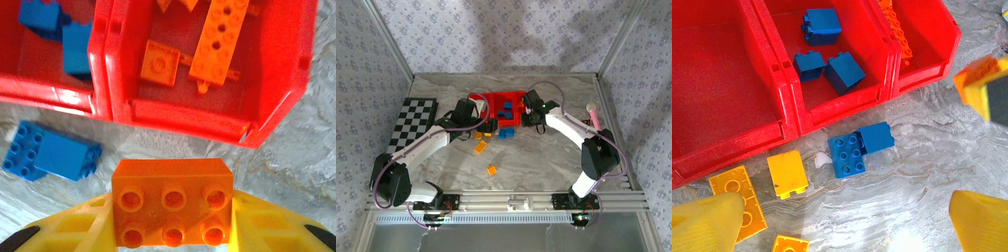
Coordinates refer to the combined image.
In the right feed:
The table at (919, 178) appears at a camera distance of 0.286m.
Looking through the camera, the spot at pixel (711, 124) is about 0.215m away.
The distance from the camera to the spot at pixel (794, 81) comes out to 0.173m.
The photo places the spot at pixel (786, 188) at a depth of 0.198m.
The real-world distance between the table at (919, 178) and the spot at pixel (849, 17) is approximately 0.232m.
